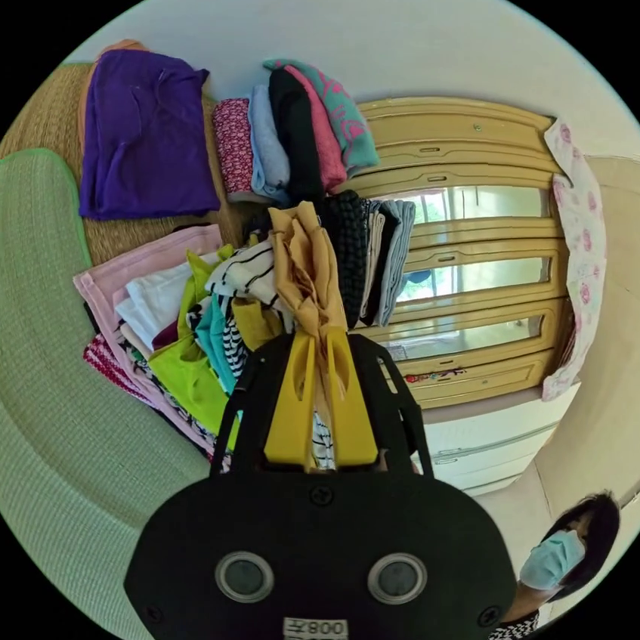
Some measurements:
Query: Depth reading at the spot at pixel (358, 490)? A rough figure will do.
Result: 0.04 m
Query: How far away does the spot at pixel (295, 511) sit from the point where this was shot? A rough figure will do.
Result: 0.04 m
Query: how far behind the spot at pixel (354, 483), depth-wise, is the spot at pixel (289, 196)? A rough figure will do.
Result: 0.61 m
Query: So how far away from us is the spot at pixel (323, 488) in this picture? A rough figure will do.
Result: 0.04 m
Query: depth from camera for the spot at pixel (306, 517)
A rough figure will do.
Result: 0.04 m
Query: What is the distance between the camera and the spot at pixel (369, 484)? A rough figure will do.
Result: 0.04 m
